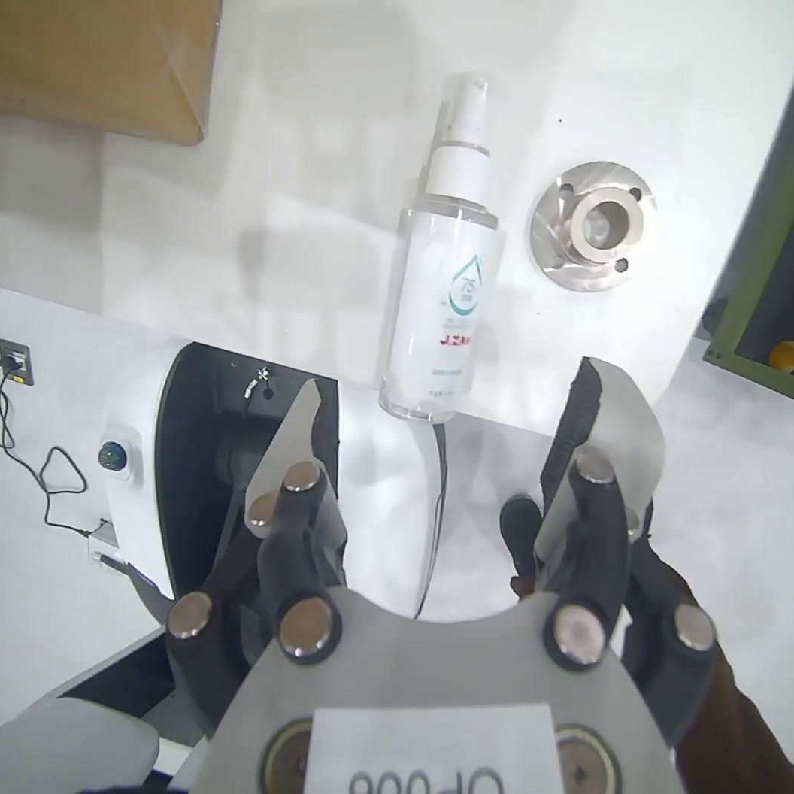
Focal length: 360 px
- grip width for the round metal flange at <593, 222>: 5.8 centimeters.
